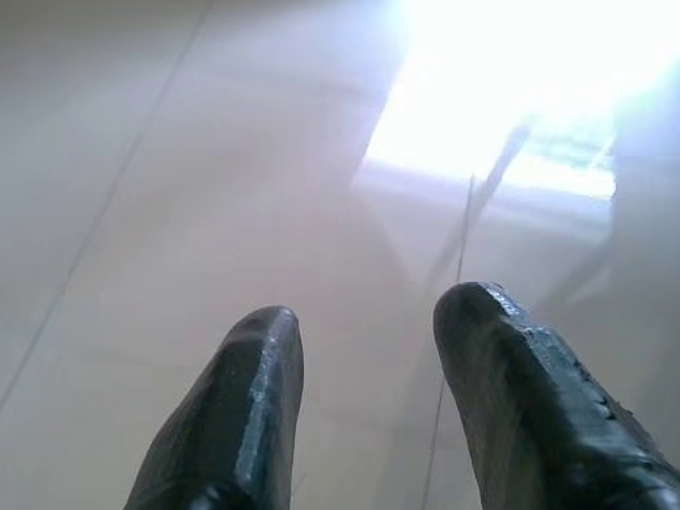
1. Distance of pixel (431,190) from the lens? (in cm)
Around 92.4 cm
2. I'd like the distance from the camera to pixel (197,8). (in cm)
Around 105.5 cm
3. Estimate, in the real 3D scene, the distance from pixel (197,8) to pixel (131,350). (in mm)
Around 688 mm
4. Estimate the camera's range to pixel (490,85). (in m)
Around 1.036 m
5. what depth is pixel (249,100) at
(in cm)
Around 96.3 cm
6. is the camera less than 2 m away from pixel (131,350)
Yes
